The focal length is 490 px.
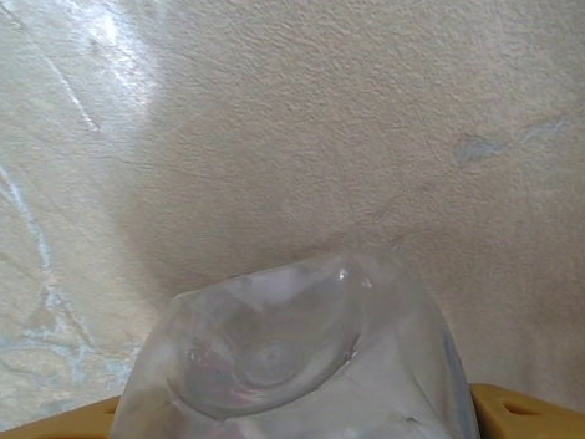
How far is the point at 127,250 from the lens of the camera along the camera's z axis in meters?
0.10

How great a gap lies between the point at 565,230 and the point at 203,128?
0.230ft

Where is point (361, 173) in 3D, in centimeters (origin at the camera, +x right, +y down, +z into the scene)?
(1.2, -0.8, 8.7)

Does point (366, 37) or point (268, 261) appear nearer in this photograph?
point (366, 37)

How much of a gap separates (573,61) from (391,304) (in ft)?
0.16

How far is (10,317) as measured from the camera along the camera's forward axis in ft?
0.36

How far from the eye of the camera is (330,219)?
3.65 inches

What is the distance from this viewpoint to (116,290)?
0.10 metres

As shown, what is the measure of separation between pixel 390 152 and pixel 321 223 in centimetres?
1.9

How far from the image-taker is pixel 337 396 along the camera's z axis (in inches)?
2.38

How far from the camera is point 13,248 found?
9.9cm

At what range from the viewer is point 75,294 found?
0.10 metres

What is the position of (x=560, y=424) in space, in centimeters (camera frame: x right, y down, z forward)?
(4.0, 3.1, 7.1)

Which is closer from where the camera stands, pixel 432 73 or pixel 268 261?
pixel 432 73

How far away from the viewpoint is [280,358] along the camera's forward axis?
0.07 m

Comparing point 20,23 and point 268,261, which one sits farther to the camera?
point 268,261

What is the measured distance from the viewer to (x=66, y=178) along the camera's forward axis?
91 millimetres

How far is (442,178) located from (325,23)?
34 mm

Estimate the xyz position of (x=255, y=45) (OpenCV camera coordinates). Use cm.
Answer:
(-0.6, -2.7, 7.7)

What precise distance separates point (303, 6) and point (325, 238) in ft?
0.14

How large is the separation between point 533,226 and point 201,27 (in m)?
0.07
